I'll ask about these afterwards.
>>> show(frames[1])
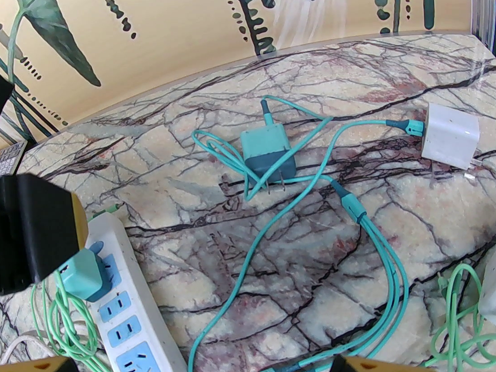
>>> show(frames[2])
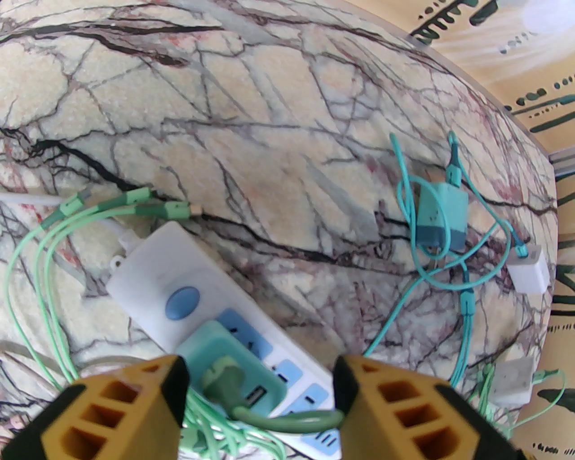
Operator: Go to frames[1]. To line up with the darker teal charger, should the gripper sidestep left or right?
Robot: right
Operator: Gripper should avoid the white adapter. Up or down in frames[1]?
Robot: down
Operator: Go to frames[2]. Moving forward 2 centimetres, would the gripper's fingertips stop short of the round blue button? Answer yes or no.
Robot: yes
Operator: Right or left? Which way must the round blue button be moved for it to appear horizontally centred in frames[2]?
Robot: right
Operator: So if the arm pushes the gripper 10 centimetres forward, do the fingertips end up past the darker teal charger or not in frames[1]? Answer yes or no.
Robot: no
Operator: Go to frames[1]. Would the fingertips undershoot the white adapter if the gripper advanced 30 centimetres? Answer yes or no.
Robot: no
